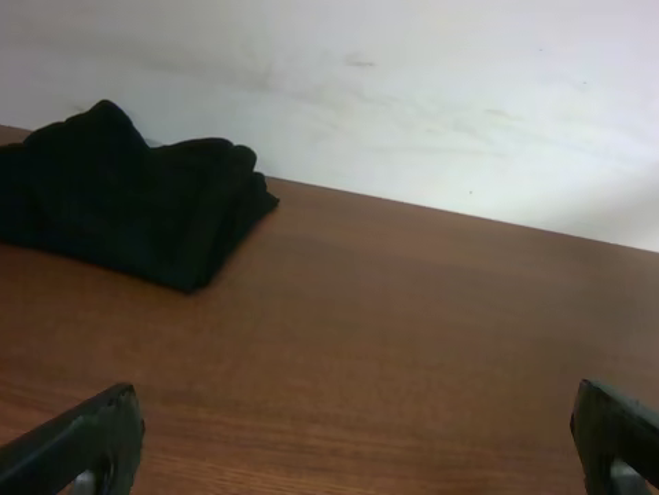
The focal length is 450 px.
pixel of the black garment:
(x=100, y=193)
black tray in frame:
no
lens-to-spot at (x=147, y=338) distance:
337 millimetres
